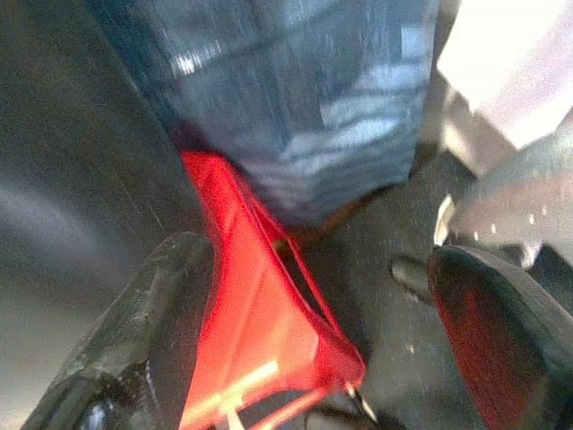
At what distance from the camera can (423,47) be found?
42.9 centimetres

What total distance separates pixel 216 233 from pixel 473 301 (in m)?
0.28

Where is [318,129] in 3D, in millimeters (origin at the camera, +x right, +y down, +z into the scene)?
(37, -105, 443)

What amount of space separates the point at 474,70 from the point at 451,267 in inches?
19.79

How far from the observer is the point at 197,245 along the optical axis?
9.1 centimetres

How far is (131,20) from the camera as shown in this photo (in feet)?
0.91

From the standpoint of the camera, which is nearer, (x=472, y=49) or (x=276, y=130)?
(x=276, y=130)

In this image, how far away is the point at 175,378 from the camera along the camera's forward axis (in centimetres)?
6.9

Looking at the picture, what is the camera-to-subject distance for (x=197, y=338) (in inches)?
3.40

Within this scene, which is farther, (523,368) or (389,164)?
(389,164)

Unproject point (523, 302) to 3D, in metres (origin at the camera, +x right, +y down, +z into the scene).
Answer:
(0.043, 0.016, 0.066)

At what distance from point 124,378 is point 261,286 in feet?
0.85

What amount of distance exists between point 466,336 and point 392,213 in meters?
0.78

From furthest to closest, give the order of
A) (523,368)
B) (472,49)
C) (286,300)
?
(472,49), (286,300), (523,368)

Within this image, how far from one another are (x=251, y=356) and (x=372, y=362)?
50.9 centimetres

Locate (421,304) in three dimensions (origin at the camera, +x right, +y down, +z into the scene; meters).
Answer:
(0.276, 0.184, 0.750)

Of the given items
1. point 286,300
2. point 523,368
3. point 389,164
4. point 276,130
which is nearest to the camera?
point 523,368

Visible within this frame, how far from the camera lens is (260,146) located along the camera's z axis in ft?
1.38

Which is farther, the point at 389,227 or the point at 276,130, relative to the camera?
the point at 389,227

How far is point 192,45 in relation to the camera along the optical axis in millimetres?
303

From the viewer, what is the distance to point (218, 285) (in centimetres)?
31.8

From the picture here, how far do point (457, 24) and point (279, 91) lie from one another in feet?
0.86

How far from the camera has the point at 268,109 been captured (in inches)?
15.17
